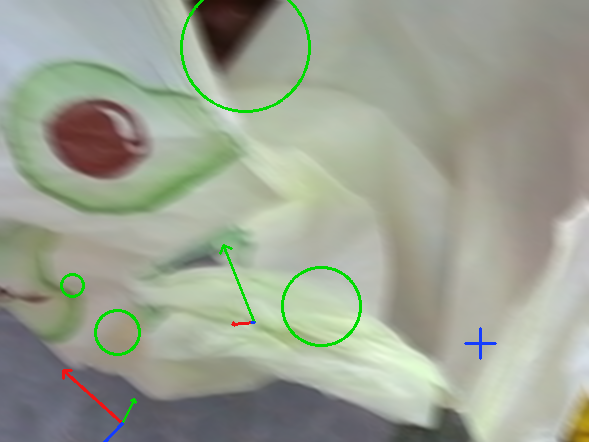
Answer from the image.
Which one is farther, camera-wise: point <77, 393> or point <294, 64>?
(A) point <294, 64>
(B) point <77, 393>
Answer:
B
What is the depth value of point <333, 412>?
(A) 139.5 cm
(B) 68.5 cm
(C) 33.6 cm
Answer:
C
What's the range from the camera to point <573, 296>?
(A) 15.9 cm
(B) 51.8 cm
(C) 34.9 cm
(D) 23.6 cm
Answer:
A
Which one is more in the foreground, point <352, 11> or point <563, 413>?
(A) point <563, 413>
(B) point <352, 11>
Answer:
A
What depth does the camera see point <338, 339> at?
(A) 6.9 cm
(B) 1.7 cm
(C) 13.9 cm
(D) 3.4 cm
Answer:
C
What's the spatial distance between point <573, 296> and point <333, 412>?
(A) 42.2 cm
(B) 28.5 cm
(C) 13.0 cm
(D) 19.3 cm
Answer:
D
